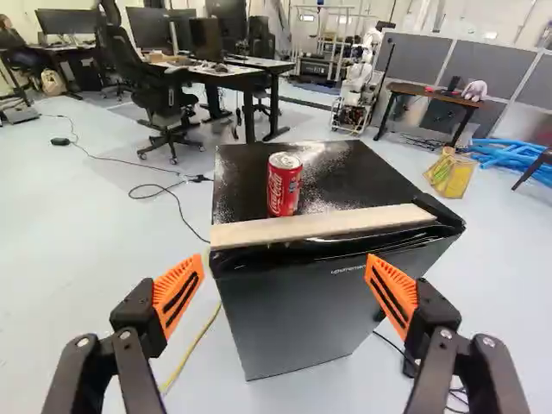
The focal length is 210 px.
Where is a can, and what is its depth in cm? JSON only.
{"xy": [284, 185], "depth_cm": 36.0}
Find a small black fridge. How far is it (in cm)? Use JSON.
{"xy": [293, 319], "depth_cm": 48.7}
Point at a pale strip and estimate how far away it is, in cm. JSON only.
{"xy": [324, 225], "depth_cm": 38.0}
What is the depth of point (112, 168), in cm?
190.7
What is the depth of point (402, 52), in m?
2.71
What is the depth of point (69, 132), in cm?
246.4
